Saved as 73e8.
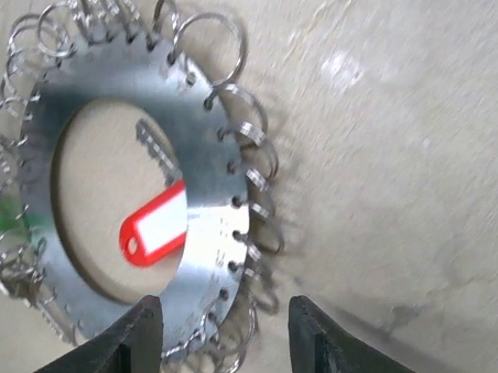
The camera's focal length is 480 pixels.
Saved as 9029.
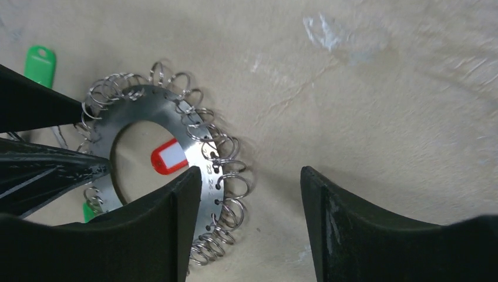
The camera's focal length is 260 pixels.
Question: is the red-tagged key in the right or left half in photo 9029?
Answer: Left.

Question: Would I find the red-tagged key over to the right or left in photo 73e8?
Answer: Left.

